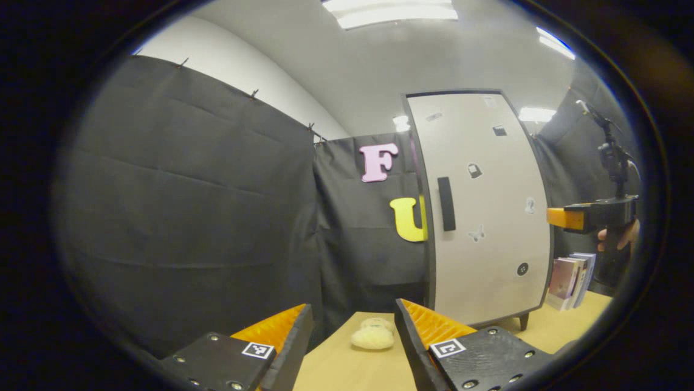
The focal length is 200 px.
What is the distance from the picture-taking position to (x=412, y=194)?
125.6 cm

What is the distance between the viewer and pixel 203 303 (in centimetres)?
48.0

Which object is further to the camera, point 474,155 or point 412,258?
point 412,258

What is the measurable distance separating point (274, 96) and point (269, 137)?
1006mm

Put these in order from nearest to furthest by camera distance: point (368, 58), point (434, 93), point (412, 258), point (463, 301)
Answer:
point (463, 301)
point (434, 93)
point (412, 258)
point (368, 58)

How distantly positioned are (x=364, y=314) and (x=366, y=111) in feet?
10.40

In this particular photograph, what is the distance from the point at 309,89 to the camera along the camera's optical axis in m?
2.35

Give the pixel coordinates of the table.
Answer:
[347,381]

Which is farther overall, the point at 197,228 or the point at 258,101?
the point at 258,101

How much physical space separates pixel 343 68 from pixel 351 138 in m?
1.35

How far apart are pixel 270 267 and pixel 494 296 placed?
0.93m

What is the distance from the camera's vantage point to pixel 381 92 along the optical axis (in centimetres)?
247.2

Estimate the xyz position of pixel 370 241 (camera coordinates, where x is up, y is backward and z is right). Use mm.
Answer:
(-309, -1123, 140)

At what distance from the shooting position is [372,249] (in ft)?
3.62

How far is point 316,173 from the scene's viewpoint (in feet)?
4.60

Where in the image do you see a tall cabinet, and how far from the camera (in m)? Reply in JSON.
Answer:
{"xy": [493, 224], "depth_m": 0.376}

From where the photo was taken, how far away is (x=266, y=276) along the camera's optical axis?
0.80m

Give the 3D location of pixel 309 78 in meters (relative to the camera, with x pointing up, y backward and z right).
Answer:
(1.781, -2.132, -0.496)

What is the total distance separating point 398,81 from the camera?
219.5 centimetres
